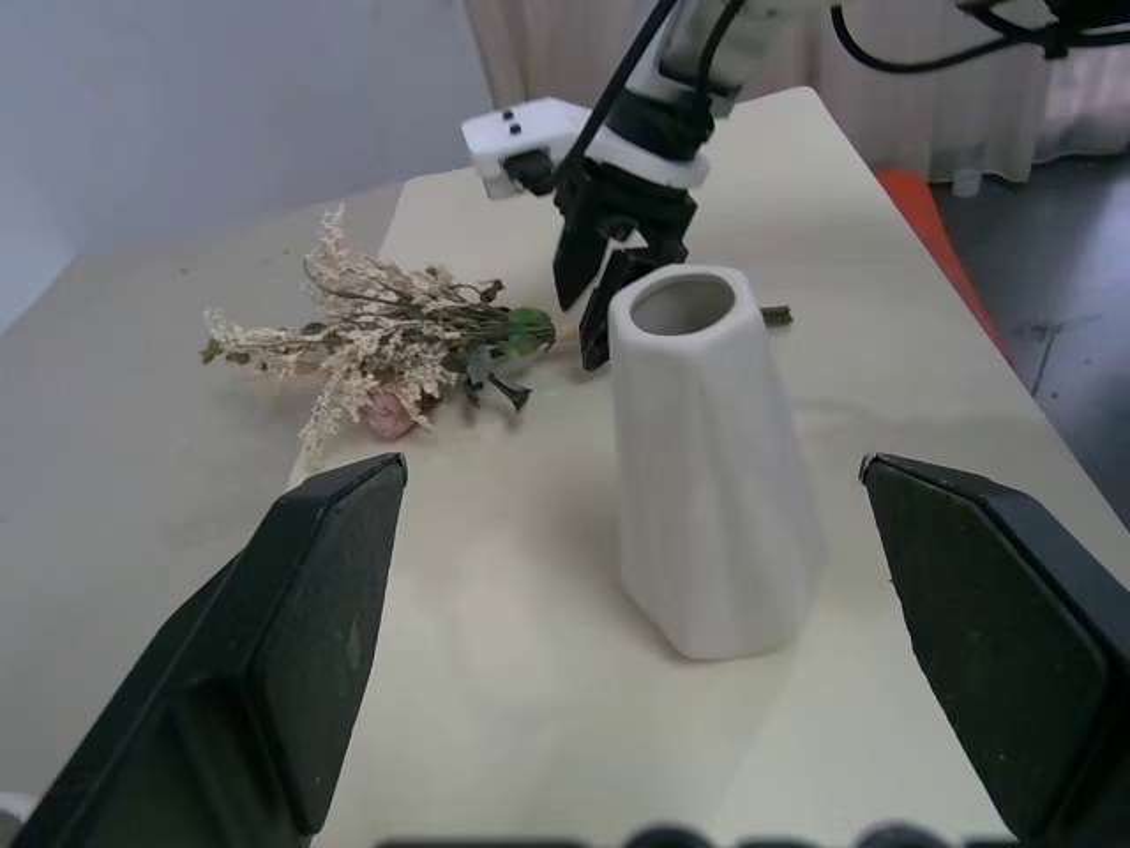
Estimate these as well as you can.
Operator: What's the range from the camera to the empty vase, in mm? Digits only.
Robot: 232
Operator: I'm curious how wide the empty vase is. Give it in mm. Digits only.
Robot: 67
